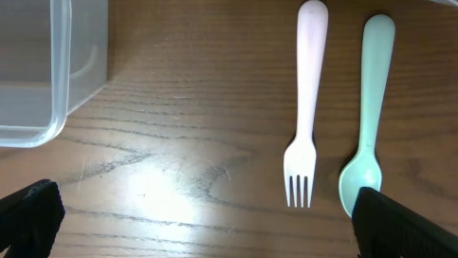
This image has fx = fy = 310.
how much do we translate the arm in the plane at right angles to the fingers to target the pink utensil handle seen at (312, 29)
A) left 3.1 in / up 0.9 in
B) left 3.1 in / down 0.9 in
C) right 3.1 in / down 0.9 in
D) right 3.1 in / up 0.9 in

D

How far left/right must the TCP travel to sit in line with the pale teal spoon?
A) left 4.9 in
B) right 4.9 in

B

How far does the hand have to reach forward to get level with the pale teal spoon?
A) 1.8 in
B) 1.1 in
C) 4.9 in
D) 3.0 in

C

Still short of the pink utensil handle after the jaws advance 2.5 in straight ahead?
A) Yes
B) No

A

